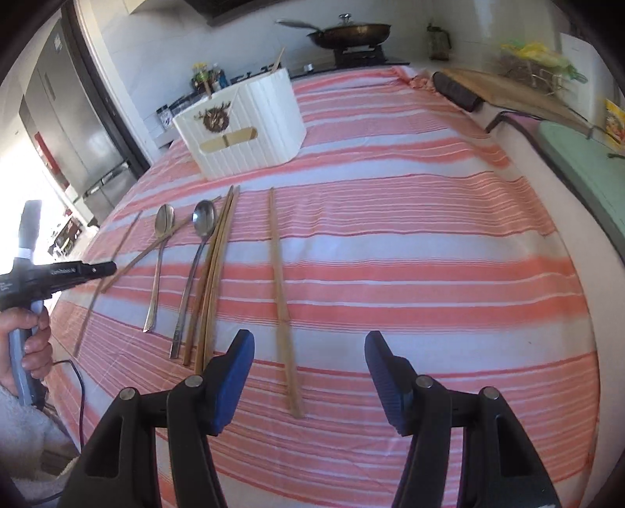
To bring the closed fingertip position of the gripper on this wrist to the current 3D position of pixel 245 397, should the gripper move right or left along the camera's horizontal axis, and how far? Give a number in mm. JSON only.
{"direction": "left", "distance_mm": 41}

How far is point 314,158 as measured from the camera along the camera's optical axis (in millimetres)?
288

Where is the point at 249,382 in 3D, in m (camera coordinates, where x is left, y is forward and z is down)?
(0.038, 0.140, 0.072)

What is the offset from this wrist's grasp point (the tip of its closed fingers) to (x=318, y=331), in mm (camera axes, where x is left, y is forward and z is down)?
(-5, 21, 3)

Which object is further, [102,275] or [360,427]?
[102,275]

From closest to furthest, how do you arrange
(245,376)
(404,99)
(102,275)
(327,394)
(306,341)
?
(245,376) → (327,394) → (306,341) → (102,275) → (404,99)

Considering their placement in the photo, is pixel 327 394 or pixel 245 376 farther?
pixel 327 394

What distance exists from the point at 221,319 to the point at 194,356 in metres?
0.037

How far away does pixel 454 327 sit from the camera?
0.406 feet

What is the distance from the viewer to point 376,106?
0.372 m

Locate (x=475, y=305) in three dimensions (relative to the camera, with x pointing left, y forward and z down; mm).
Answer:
(-107, 126, 23)

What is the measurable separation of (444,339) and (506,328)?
0.148ft

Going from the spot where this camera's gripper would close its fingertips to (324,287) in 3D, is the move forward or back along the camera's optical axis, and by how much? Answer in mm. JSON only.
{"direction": "forward", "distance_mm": 40}

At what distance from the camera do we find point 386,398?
7.7 cm

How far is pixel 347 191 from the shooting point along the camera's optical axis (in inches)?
8.96

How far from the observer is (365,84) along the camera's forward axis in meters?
0.486

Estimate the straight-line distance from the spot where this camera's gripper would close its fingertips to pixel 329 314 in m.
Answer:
0.030

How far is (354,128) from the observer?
319mm

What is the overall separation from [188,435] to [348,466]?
91 millimetres

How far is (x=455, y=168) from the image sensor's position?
20.5 centimetres

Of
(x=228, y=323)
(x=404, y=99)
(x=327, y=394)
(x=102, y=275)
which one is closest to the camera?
(x=327, y=394)

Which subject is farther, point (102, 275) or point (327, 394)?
point (102, 275)

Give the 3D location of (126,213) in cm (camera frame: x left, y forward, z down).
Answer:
(40.5, 41.0, -12.5)

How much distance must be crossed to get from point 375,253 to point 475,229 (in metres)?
0.089

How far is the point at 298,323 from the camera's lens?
15.7 centimetres

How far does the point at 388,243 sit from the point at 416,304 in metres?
0.055

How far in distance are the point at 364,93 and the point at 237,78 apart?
0.643 meters
